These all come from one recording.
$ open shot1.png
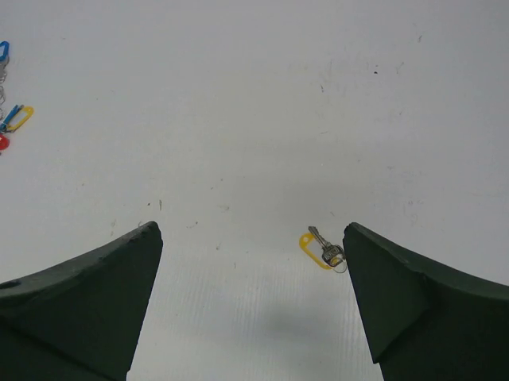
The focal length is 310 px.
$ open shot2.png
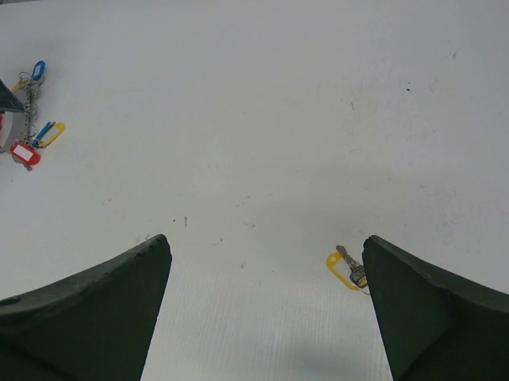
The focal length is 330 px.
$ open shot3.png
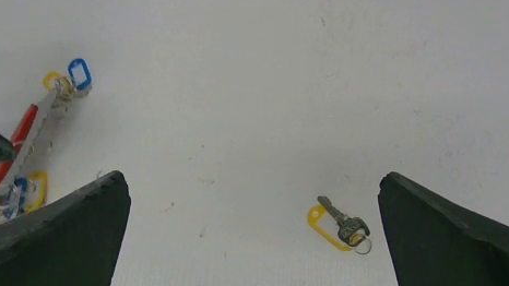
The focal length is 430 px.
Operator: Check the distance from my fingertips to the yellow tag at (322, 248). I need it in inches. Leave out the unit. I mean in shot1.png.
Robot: 8.5
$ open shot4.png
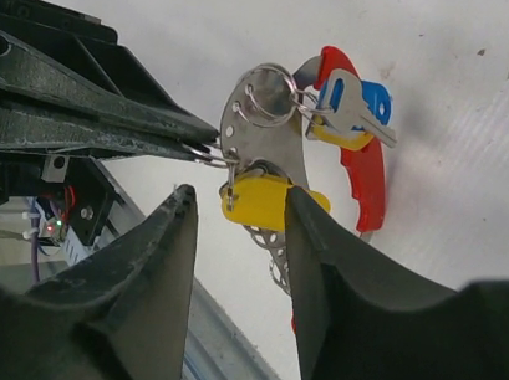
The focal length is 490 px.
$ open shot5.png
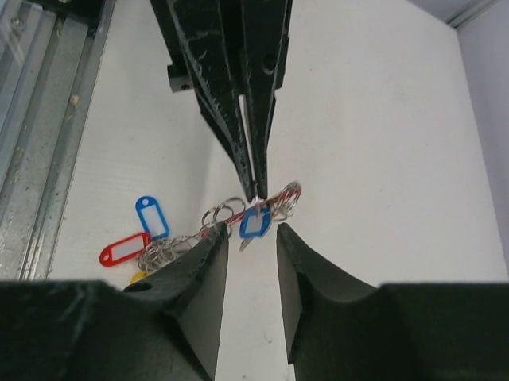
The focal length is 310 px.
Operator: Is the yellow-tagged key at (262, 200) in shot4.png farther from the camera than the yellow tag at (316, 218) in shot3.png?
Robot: no
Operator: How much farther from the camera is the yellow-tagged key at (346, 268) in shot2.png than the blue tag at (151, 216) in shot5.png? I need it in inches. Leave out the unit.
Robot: 1.8
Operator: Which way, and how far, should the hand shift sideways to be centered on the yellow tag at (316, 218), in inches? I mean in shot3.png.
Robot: right by 2.0
